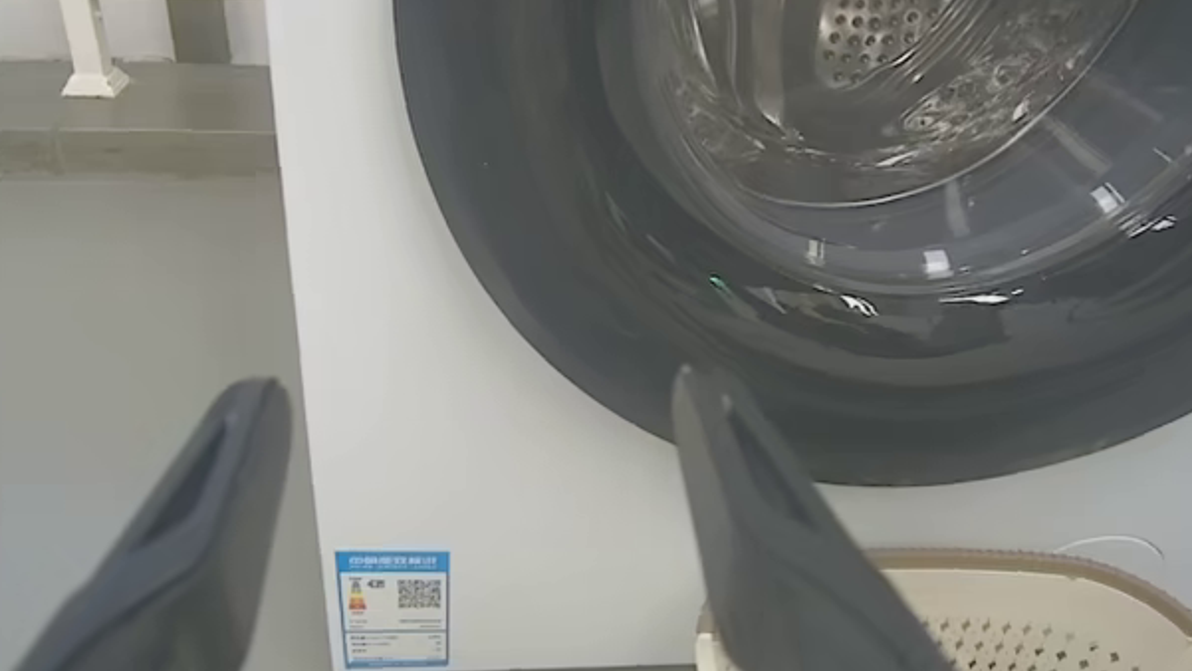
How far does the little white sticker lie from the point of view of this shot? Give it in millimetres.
550 mm.
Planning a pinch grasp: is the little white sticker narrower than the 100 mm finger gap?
Yes.
